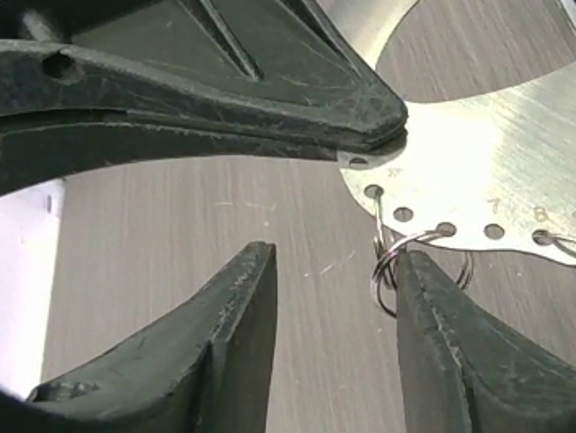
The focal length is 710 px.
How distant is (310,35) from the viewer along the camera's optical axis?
0.18 m

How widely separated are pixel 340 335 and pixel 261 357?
1.499 ft

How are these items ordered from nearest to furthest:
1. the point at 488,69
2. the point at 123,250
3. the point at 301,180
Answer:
the point at 488,69
the point at 301,180
the point at 123,250

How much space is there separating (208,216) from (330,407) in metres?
0.28

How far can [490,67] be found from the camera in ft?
1.87

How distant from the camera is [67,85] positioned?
0.553ft

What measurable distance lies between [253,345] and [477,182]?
0.222 ft

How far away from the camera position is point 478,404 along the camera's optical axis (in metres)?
0.07

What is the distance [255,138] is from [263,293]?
0.182 ft

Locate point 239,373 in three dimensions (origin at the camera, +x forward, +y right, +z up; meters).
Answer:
(0.097, -0.006, -0.021)

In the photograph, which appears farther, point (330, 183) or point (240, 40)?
point (330, 183)

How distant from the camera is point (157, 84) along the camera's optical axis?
6.43 inches

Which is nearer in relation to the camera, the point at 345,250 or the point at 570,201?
the point at 570,201

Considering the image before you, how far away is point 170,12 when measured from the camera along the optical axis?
0.18m

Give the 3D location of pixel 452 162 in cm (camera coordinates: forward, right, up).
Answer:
(15.6, 3.7, 1.2)

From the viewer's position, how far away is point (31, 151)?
0.18m

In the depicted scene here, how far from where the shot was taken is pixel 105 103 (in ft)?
0.56

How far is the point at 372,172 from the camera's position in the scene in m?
0.16

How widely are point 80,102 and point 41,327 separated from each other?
0.81 metres

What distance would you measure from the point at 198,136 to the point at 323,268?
446mm

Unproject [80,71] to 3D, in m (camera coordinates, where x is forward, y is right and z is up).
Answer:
(0.166, -0.048, 0.034)

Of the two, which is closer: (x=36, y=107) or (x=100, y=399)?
(x=100, y=399)

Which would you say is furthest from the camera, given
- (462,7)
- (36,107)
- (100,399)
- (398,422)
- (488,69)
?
(462,7)
